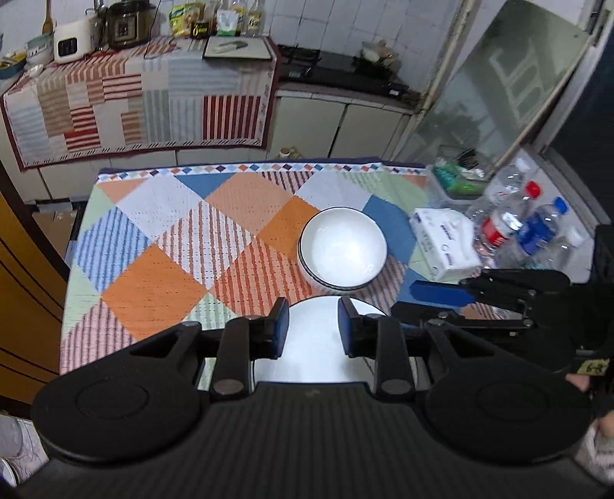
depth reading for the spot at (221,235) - 45 centimetres.
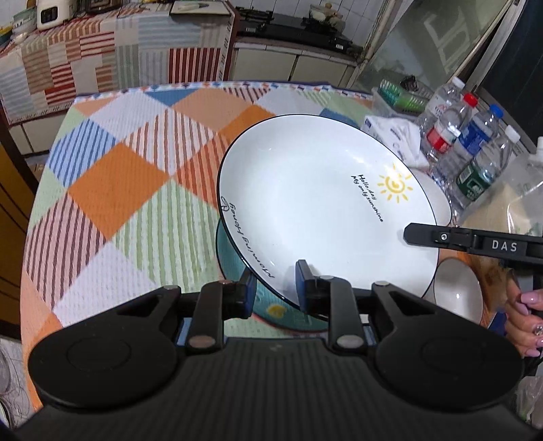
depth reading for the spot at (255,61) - 115 centimetres.
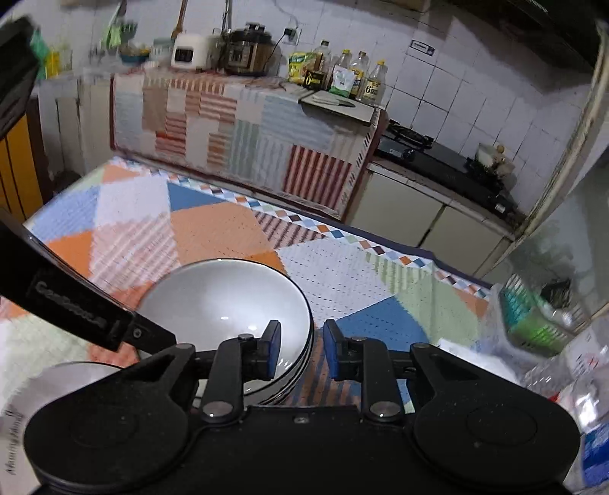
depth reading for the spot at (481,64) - 92 centimetres.
